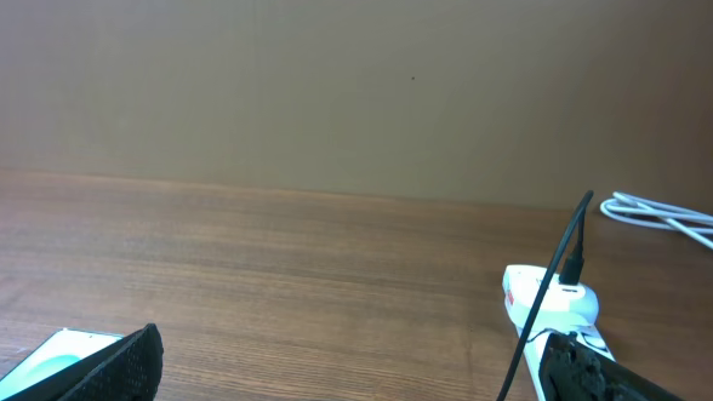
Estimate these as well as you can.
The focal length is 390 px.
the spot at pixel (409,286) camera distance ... 427 mm
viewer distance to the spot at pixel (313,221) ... 560 mm
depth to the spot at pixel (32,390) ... 62 mm
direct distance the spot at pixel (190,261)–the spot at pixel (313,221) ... 173 mm
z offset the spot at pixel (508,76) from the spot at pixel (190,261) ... 96 mm
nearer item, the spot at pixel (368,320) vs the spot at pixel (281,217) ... The spot at pixel (368,320)
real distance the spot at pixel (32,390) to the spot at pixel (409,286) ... 386 mm
